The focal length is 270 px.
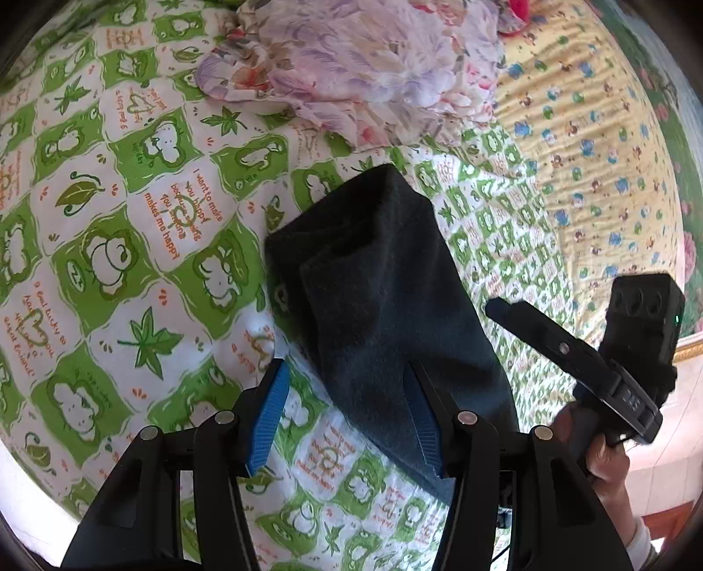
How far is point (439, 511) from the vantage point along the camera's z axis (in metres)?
0.19

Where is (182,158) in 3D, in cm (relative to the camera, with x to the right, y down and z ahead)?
(-8.1, -6.8, 10.5)

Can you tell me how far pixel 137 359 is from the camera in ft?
0.28

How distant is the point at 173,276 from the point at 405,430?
0.497 ft

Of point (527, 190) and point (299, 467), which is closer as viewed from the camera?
point (299, 467)

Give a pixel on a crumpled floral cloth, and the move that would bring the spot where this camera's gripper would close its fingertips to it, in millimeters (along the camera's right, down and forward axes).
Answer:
(352, 66), offset (5, -211, 23)

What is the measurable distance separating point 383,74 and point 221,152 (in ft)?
0.54

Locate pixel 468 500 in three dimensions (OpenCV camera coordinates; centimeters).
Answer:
(2.8, 4.7, 4.3)

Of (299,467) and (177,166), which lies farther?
(299,467)

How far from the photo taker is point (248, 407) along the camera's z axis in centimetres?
8.1

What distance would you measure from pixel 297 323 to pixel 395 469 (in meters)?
0.13

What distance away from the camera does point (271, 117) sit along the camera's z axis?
0.15 m

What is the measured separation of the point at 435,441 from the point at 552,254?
527 millimetres

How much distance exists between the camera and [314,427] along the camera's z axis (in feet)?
0.45

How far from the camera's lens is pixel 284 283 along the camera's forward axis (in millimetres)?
140

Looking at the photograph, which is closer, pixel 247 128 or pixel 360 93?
pixel 247 128

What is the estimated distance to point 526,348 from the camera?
0.38m

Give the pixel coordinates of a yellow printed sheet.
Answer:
(593, 154)

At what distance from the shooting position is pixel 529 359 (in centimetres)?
38.8
